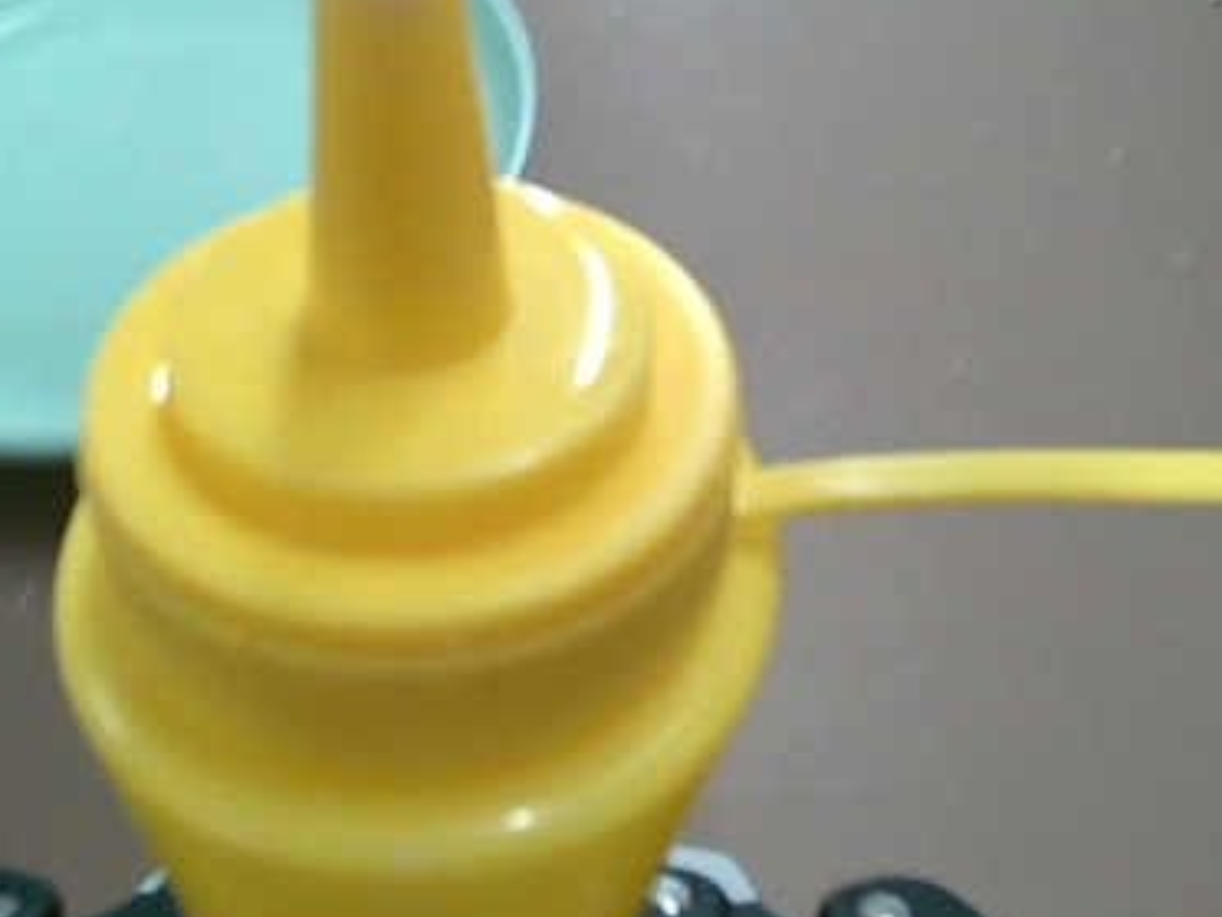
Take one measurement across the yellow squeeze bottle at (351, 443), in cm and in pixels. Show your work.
Real size ≈ 4.8 cm
Edges: (102, 345), (775, 610)
Apparent size = √((775 - 102)² + (610 - 345)²) = 723 px
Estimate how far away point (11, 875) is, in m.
0.12
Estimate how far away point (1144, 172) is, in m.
0.34
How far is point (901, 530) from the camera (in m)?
0.27
